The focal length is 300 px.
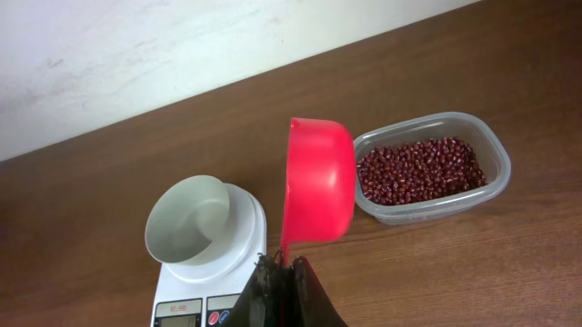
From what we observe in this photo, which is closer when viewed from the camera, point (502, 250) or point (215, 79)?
point (502, 250)

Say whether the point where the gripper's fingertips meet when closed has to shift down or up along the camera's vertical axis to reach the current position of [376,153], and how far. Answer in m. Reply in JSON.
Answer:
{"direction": "up", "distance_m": 0.047}

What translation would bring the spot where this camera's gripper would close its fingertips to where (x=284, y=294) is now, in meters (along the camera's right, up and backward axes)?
(-0.001, 0.000, 0.017)

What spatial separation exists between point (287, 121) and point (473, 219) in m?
0.323

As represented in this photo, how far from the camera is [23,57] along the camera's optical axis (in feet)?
1.917

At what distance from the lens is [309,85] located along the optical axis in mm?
575

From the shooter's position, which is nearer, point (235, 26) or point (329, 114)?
point (329, 114)

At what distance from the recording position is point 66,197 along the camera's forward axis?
609 millimetres

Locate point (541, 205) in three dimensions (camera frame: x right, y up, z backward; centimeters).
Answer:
(28.4, -4.8, -32.8)

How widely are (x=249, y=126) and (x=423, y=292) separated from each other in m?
0.388

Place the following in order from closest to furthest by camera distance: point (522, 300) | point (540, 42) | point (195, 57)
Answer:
1. point (522, 300)
2. point (540, 42)
3. point (195, 57)

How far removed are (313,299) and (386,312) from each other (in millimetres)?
300

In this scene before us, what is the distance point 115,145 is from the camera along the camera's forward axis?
26.11 inches

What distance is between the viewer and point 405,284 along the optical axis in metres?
0.325

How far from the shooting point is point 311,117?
52.4 cm

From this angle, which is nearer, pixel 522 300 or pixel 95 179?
pixel 522 300

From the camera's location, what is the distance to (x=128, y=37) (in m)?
0.570

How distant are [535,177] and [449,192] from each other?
117 millimetres

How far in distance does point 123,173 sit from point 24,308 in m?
0.262

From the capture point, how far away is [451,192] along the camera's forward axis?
0.326 metres

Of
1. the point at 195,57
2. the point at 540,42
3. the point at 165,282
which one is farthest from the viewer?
the point at 195,57

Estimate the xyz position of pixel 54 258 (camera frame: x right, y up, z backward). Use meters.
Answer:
(-0.415, -0.169, -0.517)

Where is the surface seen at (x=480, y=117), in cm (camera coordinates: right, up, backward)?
(27.4, 6.5, -41.8)

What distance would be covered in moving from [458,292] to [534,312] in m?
0.062

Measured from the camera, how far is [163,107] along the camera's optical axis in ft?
2.274

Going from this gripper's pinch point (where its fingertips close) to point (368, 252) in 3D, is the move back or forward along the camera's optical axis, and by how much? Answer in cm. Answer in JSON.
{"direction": "forward", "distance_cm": 26.3}

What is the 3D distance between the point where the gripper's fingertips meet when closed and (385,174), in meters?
0.279
